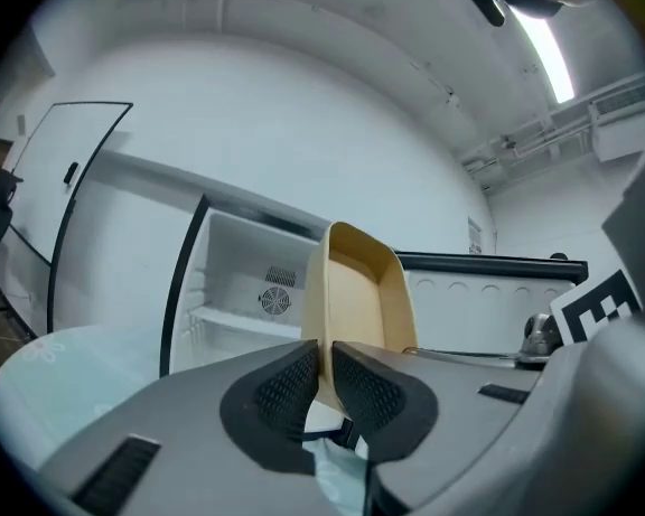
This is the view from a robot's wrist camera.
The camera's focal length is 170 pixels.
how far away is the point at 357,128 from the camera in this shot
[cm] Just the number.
106.3

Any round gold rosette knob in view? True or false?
false

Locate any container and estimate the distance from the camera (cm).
358,298, 17.6 centimetres

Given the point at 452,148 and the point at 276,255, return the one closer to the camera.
point at 276,255

